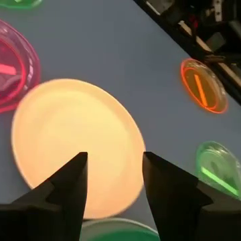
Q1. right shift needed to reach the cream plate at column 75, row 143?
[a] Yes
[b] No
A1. b

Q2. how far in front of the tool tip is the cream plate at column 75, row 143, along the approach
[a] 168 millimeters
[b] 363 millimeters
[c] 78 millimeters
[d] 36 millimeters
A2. a

